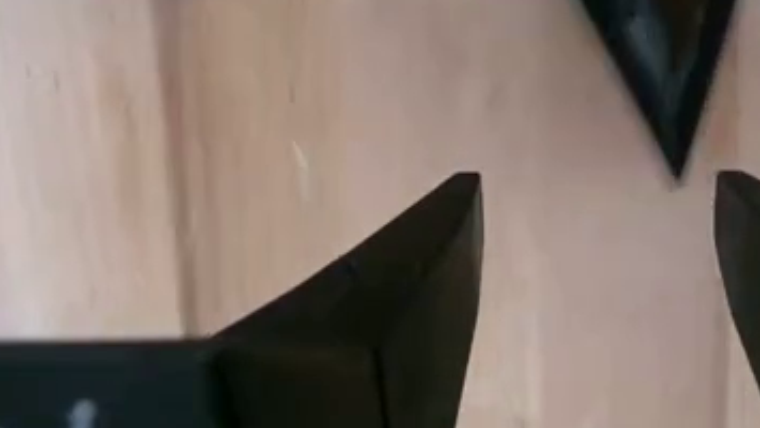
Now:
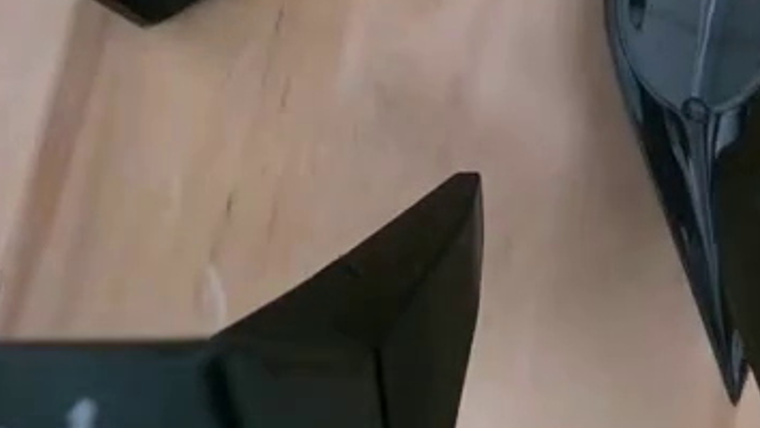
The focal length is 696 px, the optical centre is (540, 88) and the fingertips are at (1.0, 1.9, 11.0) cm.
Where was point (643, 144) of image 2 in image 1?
out of view
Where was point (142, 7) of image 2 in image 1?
out of view
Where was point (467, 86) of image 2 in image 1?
out of view
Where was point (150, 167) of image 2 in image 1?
[234, 74]
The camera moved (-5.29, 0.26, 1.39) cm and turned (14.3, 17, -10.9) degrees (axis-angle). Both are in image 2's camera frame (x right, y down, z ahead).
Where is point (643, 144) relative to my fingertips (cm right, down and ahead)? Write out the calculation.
Same point in image 1: out of view, so can't triangulate
Estimated depth ≈ 12.6 cm
Right of the camera = (x − centre x) × depth / focal length = (643 − 540) × 12.6 / 696 = 1.9 cm
Down from the camera = (y − centre y) × depth / focal length = (144 − 88) × 12.6 / 696 = 1.0 cm
Offset = (right, down, depth) − fingertips = (1.9, 1.0, 12.6) − (1.0, 1.9, 11.0) = (0.9, -0.9, 1.6) cm
Between the fingers? no
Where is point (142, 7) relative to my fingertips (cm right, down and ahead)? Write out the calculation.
Same point in image 1: out of view, so can't triangulate
Estimated depth ≈ 12.1 cm
Right of the camera = (x − centre x) × depth / focal length = (142 − 540) × 12.1 / 696 = -6.9 cm
Down from the camera = (y − centre y) × depth / focal length = (7 − 88) × 12.1 / 696 = -1.4 cm
Offset = (right, down, depth) − fingertips = (-6.9, -1.4, 12.1) − (1.0, 1.9, 11.0) = (-7.9, -3.3, 1.1) cm
Between the fingers? no
